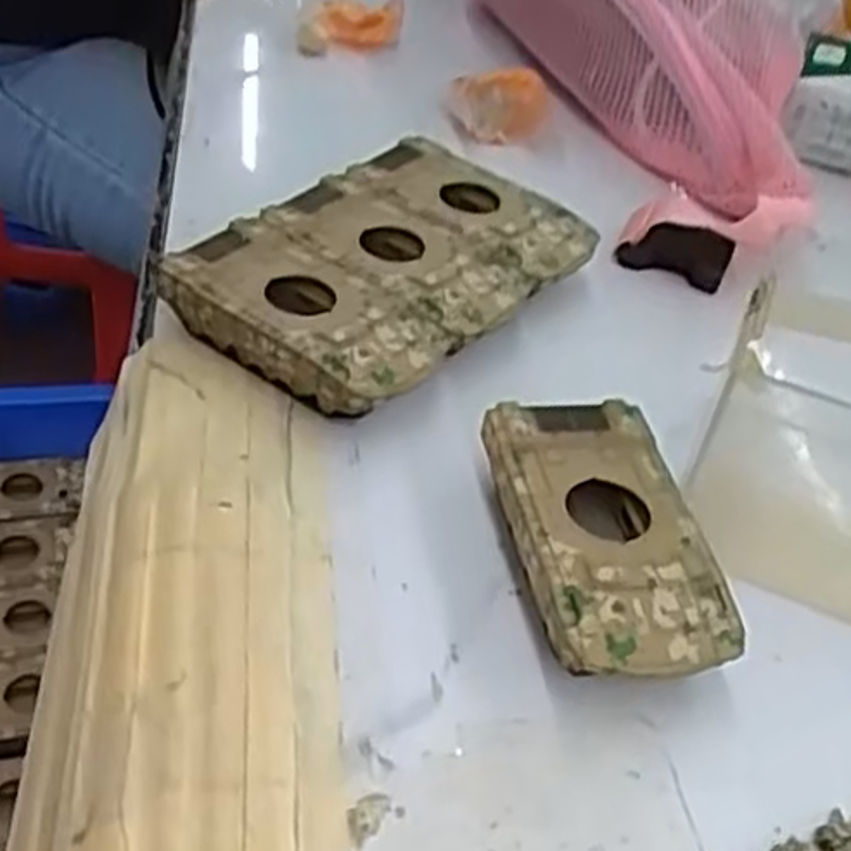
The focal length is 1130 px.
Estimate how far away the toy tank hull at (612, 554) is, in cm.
32.6
